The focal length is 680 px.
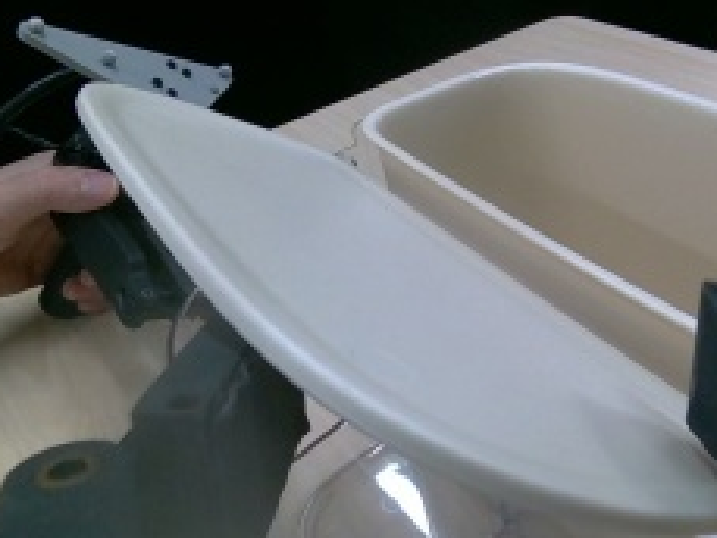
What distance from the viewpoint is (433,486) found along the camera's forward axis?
0.265 m

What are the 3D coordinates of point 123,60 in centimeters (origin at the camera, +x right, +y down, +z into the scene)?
(-9.6, -8.6, 29.8)

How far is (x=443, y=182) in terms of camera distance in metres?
0.180

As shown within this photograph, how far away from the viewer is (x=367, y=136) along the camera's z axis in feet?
0.699

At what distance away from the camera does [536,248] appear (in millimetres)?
150

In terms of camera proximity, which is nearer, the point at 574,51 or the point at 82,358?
the point at 82,358

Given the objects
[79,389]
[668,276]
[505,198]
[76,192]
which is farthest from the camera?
[79,389]

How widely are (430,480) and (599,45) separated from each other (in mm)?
457

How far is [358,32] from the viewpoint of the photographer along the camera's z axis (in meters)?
1.027

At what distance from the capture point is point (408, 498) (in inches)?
10.32

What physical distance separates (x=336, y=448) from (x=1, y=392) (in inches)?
7.41

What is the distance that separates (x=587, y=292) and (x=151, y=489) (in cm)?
9.9

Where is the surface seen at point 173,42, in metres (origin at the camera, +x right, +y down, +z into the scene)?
(-0.237, -0.295, 0.927)

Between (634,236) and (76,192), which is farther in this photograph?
(76,192)

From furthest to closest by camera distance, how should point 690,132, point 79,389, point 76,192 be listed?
1. point 79,389
2. point 76,192
3. point 690,132

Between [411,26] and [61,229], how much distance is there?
84.8 cm

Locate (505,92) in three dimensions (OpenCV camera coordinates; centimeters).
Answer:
(5.1, -6.1, 23.1)

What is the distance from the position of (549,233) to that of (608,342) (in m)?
0.112

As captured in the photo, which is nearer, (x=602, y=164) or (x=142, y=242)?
(x=602, y=164)

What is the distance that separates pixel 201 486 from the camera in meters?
0.073

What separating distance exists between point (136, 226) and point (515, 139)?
179 mm

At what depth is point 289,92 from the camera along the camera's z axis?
1029mm

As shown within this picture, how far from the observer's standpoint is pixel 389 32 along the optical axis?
1050 mm
